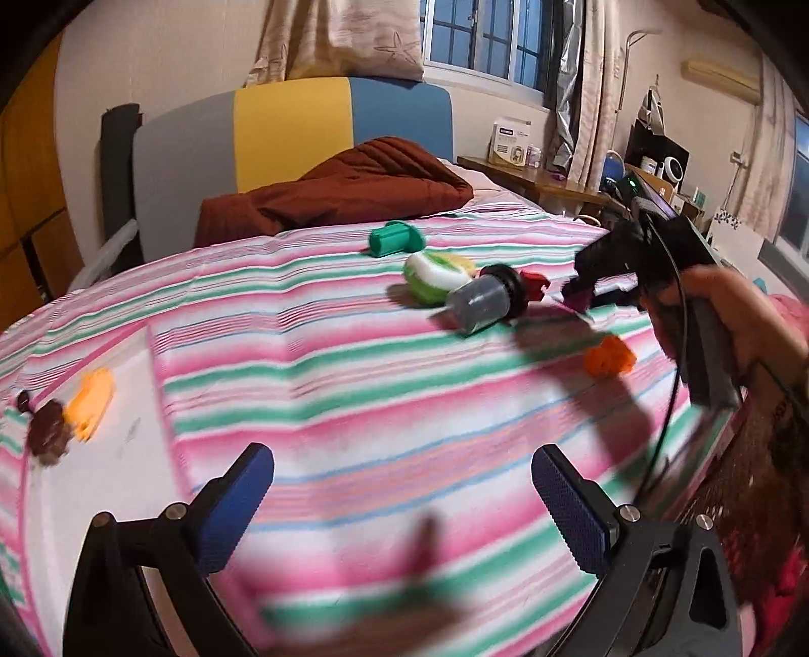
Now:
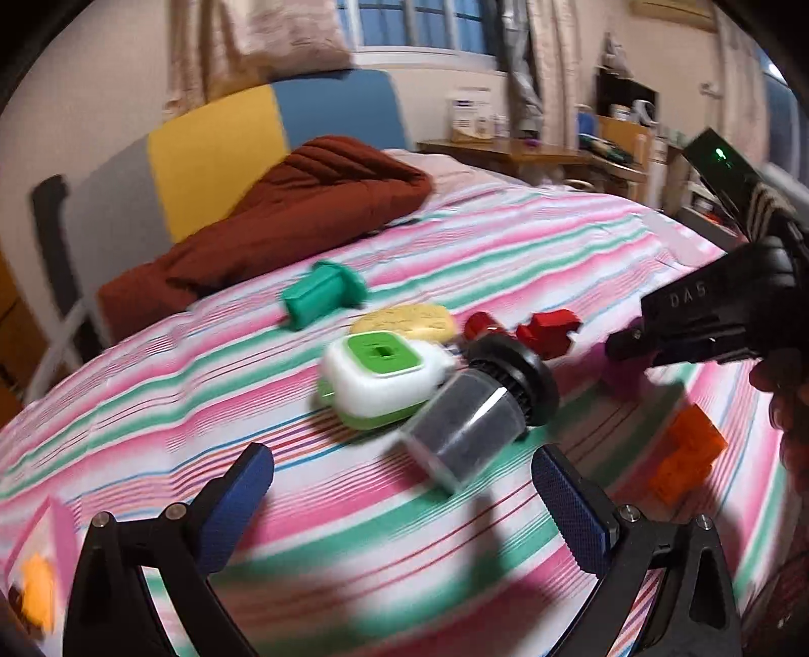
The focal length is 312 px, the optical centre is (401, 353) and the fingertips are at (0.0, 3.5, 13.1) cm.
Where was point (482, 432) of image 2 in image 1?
[490, 300]
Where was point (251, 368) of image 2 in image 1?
[342, 269]
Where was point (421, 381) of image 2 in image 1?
[460, 278]
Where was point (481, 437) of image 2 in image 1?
[489, 301]
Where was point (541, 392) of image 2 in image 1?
[520, 294]
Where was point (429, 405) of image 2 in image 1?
[463, 287]
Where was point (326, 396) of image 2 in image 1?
[408, 275]
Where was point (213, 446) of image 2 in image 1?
[317, 300]
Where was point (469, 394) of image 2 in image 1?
[485, 284]
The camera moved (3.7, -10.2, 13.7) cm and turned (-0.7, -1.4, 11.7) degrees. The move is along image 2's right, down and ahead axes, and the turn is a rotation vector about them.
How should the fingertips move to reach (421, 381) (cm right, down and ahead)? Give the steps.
Same point in image 1: (460, 278)
Lens distortion: small
With the camera's turn undone = (460, 278) rotated by (0.7, 1.4, -11.7) degrees = (451, 262)
Disparity in y = 262 - 381 = -119 px
Pixels from centre = 262 - 353 = -91 px
Depth = (focal length × move down - pixels from centre × move ahead) / disparity = (312 × (-10.2) - (-91) × 13.7) / (-119) = (-3182.4 - (-1246.7)) / (-119) = -1935.7 / (-119) = 16.3 cm
Right of the camera = (x - centre x) × depth / focal length = (421 - 401) × 16.3 / 312 = 1.0 cm
Down from the camera = (y - centre y) × depth / focal length = (381 - 353) × 16.3 / 312 = 1.5 cm
From the fingertips = (right, down, depth) - fingertips = (1.0, 1.5, 16.3) - (0.0, 3.5, 13.1) = (1.0, -2.0, 3.2) cm
If I closed now, would that point be between the fingertips? no
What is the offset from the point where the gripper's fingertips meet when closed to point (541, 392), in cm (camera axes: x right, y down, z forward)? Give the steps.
Same point in image 1: (520, 294)
Lens distortion: too large to triangulate
Estimated depth ≈ 13.5 cm
Right of the camera ≈ 6.6 cm
Down from the camera ≈ 1.8 cm
From the fingertips = (right, down, depth) - fingertips = (6.6, 1.8, 13.5) - (0.0, 3.5, 13.1) = (6.6, -1.7, 0.4) cm
If I closed now, would that point be between the fingertips? no
